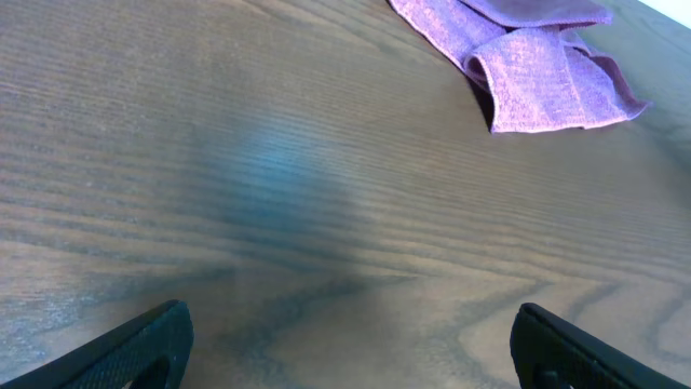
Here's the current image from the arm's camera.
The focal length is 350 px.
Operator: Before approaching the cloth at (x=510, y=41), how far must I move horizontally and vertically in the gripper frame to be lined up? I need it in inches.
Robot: 5.9 in right and 2.3 in up
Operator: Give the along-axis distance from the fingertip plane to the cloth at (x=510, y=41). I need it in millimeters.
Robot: ~281 mm
